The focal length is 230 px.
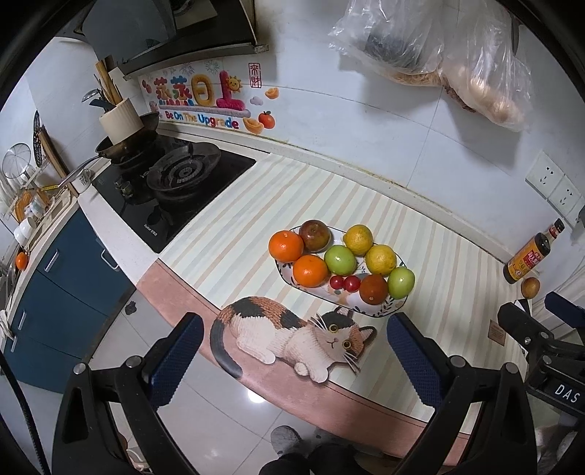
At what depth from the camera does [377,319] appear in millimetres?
395

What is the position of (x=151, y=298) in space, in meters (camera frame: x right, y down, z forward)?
(-0.316, 0.111, 0.416)

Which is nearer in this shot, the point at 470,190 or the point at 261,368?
the point at 261,368

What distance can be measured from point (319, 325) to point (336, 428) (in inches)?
7.77

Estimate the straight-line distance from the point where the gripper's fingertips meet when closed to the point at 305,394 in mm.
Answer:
288

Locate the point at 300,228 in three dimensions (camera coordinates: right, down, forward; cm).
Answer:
(1.3, -3.9, 44.4)

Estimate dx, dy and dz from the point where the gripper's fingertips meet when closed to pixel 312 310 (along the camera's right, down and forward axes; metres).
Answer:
(0.034, 0.081, 0.279)

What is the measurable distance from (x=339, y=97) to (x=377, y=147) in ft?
0.515

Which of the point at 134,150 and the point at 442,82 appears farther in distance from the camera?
the point at 134,150

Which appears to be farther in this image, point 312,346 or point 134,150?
point 134,150

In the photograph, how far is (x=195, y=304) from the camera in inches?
16.26

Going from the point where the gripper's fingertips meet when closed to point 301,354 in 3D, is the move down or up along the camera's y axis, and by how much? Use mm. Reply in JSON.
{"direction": "down", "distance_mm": 151}

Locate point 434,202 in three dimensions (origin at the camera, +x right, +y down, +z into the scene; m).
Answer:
(0.377, -0.122, 0.507)

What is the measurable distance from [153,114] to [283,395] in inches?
41.84

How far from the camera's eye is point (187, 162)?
2.098ft

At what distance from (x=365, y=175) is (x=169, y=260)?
546 millimetres

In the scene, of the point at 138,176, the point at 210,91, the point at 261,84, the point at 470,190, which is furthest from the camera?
the point at 138,176

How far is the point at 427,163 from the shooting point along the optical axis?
441mm

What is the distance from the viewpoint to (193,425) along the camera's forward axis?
82.4cm

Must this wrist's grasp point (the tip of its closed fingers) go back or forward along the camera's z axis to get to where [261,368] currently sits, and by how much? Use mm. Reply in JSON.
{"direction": "forward", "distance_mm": 218}

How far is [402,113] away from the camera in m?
0.387

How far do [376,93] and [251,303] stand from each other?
1.698 ft

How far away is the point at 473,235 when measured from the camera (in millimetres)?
477

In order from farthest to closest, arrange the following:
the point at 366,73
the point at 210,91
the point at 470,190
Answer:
the point at 210,91 → the point at 470,190 → the point at 366,73

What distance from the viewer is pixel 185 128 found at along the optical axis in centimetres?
79.7

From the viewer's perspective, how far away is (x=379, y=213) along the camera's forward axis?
54.1 centimetres

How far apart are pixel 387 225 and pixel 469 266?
0.255m
